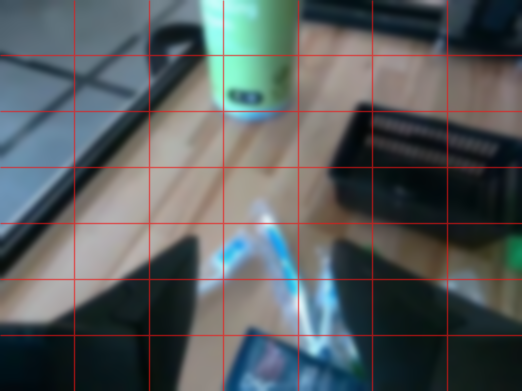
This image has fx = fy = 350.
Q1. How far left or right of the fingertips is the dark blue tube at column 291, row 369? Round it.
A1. 3 centimetres right, roughly.

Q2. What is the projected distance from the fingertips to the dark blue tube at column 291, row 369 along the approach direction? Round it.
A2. Still 8 centimetres.

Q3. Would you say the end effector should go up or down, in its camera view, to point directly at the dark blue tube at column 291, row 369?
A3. It has to go down to point at the dark blue tube at column 291, row 369.

